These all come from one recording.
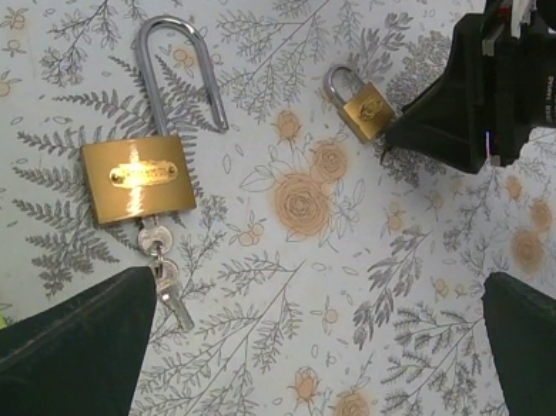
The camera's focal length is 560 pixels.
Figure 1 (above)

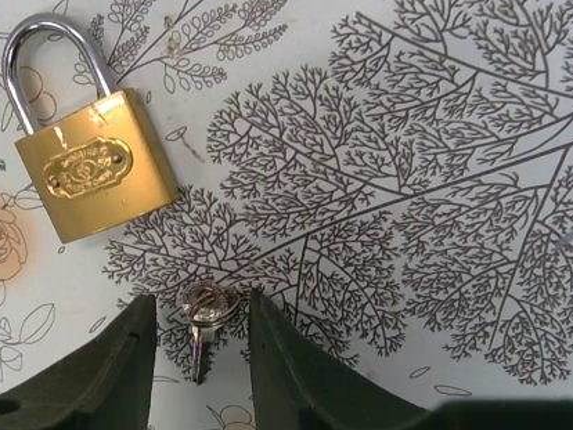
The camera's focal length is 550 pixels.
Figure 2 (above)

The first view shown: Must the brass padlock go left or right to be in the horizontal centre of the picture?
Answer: left
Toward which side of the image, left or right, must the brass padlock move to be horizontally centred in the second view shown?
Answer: right
